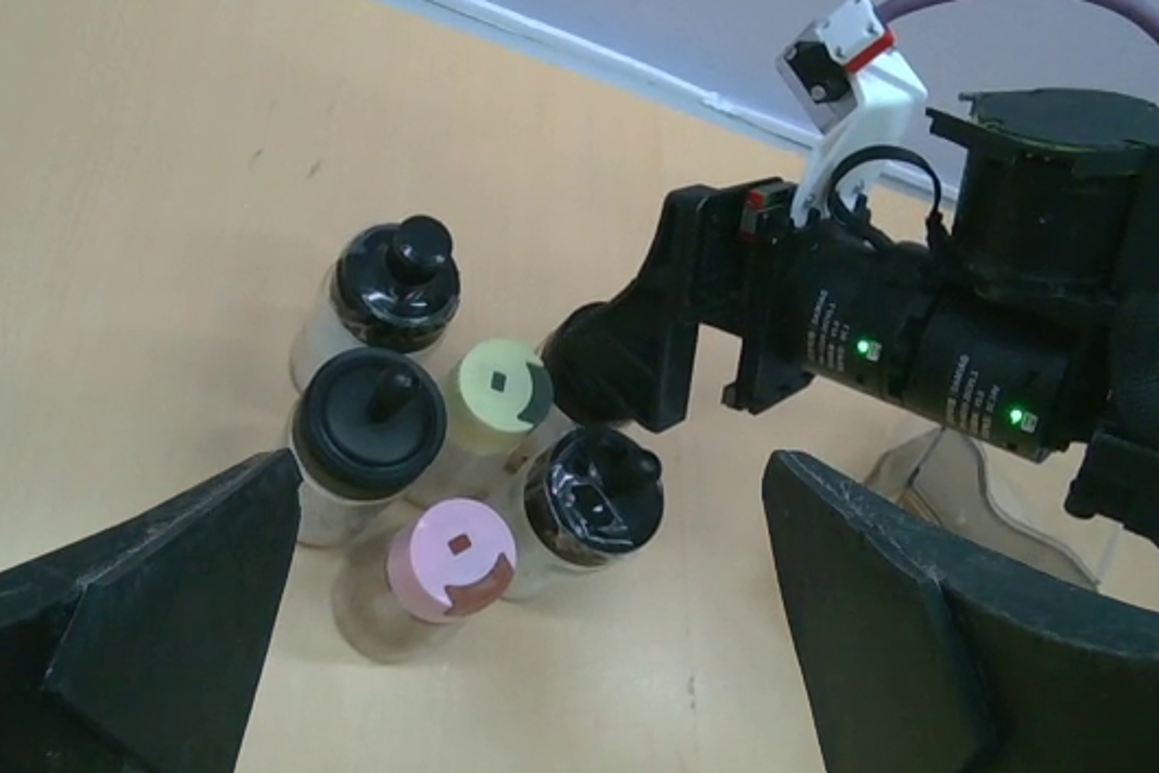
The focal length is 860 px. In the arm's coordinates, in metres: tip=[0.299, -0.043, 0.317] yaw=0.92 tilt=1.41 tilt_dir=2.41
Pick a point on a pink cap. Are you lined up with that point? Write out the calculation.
Pink cap: pixel (450, 562)
Going straight down, the gripper lands at: (271, 698)
Gap right in the image ≈ 0.049 m
Gap up in the image ≈ 0.043 m
Image right, in the arm's axes = (cos(yaw), sin(yaw)) = (cos(0.92), sin(0.92)) = (0.606, 0.796)
Image up, in the arm's axes = (-sin(yaw), cos(yaw)) = (-0.796, 0.606)
Move = gap right * image right + gap up * image up = 0.049 * (0.606, 0.796) + 0.043 * (-0.796, 0.606) = (-0.005, 0.065) m
New position = tip + move = (0.299, -0.043) + (-0.005, 0.065) = (0.294, 0.022) m
Length of the move = sqrt((-0.005)^2 + 0.065^2) = 0.065 m
Lined up (within 0.02 m)? 0.065 >= 0.02, so no
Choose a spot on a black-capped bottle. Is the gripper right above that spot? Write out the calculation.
Black-capped bottle: pixel (391, 293)
Going straight down, the gripper lands at: (271, 698)
Gap right in the image ≈ 0.011 m
Gap up in the image ≈ 0.153 m
Image right, in the arm's axes = (cos(yaw), sin(yaw)) = (cos(0.92), sin(0.92)) = (0.606, 0.796)
Image up, in the arm's axes = (-sin(yaw), cos(yaw)) = (-0.796, 0.606)
Move = gap right * image right + gap up * image up = 0.011 * (0.606, 0.796) + 0.153 * (-0.796, 0.606) = (-0.115, 0.101) m
New position = tip + move = (0.299, -0.043) + (-0.115, 0.101) = (0.184, 0.058) m
Length of the move = sqrt((-0.115)^2 + 0.101^2) = 0.153 m
Lined up (within 0.02 m)? 0.153 >= 0.02, so no
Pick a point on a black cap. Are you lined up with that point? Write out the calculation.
Black cap: pixel (372, 413)
Going straight down, the gripper lands at: (271, 698)
Gap right in the image ≈ 0.009 m
Gap up in the image ≈ 0.096 m
Image right, in the arm's axes = (cos(yaw), sin(yaw)) = (cos(0.92), sin(0.92)) = (0.606, 0.796)
Image up, in the arm's axes = (-sin(yaw), cos(yaw)) = (-0.796, 0.606)
Move = gap right * image right + gap up * image up = 0.009 * (0.606, 0.796) + 0.096 * (-0.796, 0.606) = (-0.071, 0.065) m
New position = tip + move = (0.299, -0.043) + (-0.071, 0.065) = (0.228, 0.022) m
Length of the move = sqrt((-0.071)^2 + 0.065^2) = 0.096 m
Lined up (within 0.02 m)? 0.096 >= 0.02, so no
